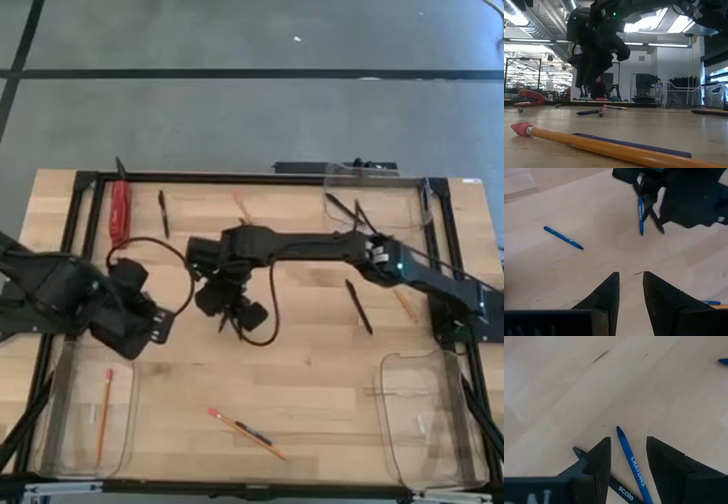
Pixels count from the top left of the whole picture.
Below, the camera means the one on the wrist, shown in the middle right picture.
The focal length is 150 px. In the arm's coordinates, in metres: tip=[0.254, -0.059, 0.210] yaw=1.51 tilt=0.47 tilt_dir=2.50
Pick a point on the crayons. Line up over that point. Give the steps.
Crayons: pixel (564, 238)
Spot straight below the gripper: (594, 266)
Error right in the image ≈ -0.060 m
Error up in the image ≈ 0.057 m
Image right, in the arm's axes = (cos(yaw), sin(yaw)) = (cos(1.51), sin(1.51)) = (0.061, 0.998)
Image up, in the arm's axes = (-sin(yaw), cos(yaw)) = (-0.998, 0.061)
Move = error right × image right + error up × image up = -0.060 × (0.061, 0.998) + 0.057 × (-0.998, 0.061) = (-0.061, -0.056) m
Target = tip + move = (0.254, -0.059) + (-0.061, -0.056) = (0.193, -0.115) m
Distance to move = √((-0.061)² + (-0.056)²) = 0.083 m
Lined up already (within 0.02 m)? 0.083 ≥ 0.02, so no
